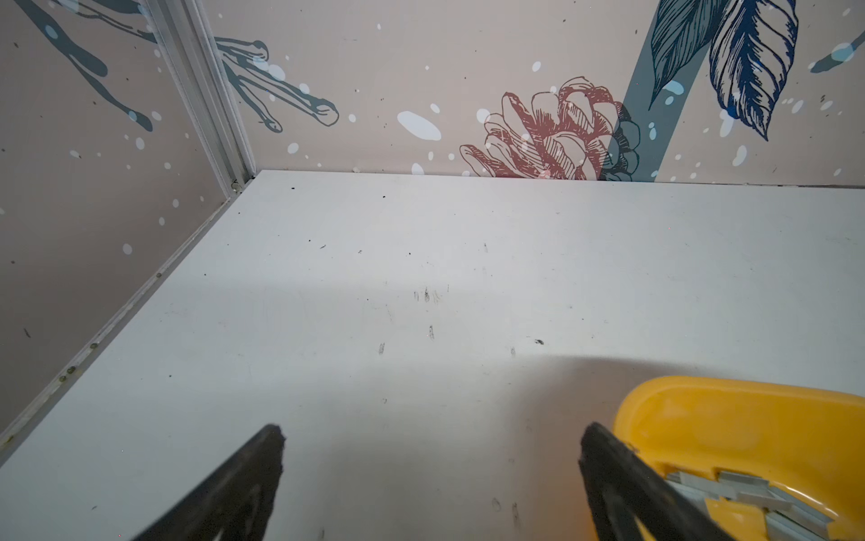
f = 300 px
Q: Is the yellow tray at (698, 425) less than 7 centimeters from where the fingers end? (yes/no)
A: No.
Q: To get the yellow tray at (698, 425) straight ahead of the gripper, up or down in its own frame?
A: Down.
